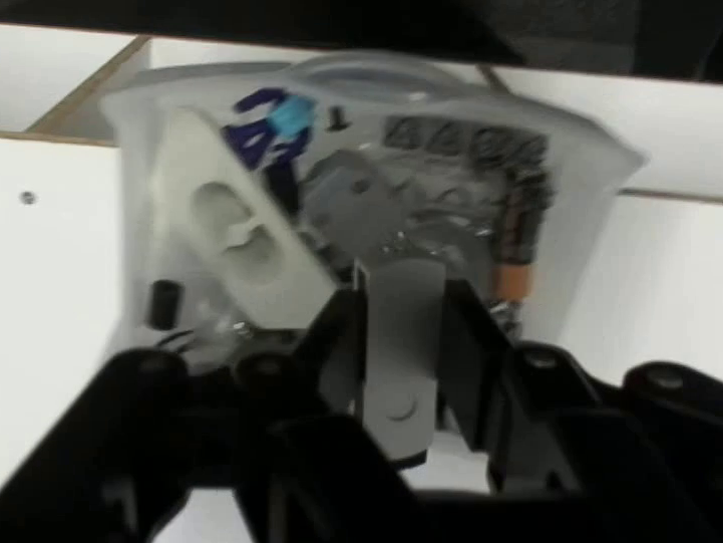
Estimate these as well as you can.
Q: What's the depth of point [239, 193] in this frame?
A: Estimated at 9.7 in.
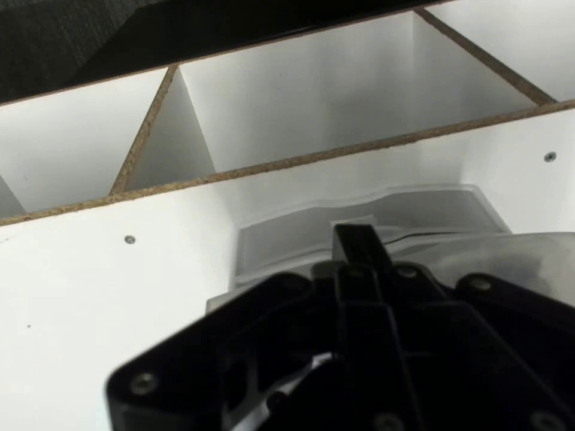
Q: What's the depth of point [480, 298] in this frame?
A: Estimated at 4.6 in.
